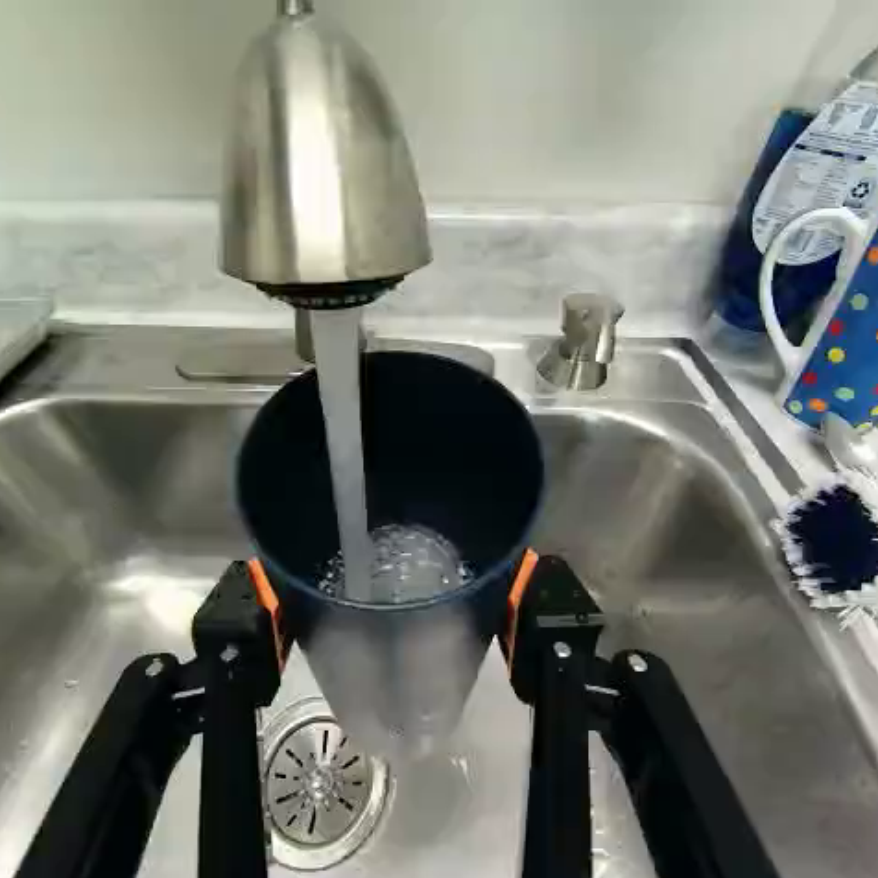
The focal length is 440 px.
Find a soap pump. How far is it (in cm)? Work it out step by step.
Location: (585, 344)
Edges: (561, 335), (614, 353)
Size in the image = sqrt((614 - 561)^2 + (353 - 335)^2) = 56 px
Real size ≈ 4.0 cm
Distance = focal length * real size / size in the image = 440 * 4.0 / 56 = 31.4 cm
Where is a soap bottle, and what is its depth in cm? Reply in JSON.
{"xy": [819, 176], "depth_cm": 27.8}
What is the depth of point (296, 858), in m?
0.326
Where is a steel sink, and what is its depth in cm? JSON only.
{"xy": [61, 554], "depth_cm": 40.0}
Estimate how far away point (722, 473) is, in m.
0.287
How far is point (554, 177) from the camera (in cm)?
36.1
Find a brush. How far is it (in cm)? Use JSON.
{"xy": [854, 545], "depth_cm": 20.2}
